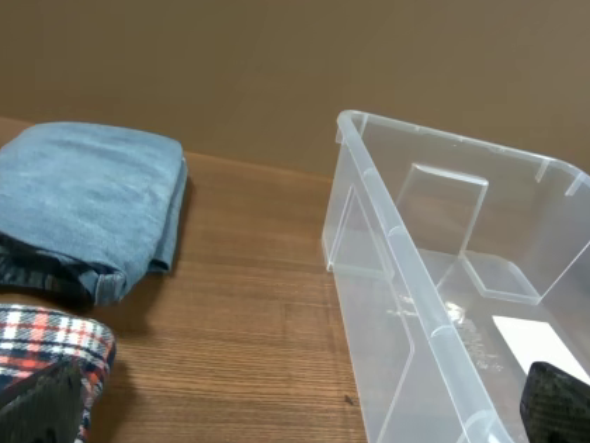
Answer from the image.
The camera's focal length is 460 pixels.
Q1. How far sideways must you move the gripper to be aligned with the cloth at (54,222)?
A1. 18.0 cm to the left.

Q2. Tell me how much farther the gripper must advance to line up with the cloth at (54,222).
A2. About 21.9 cm.

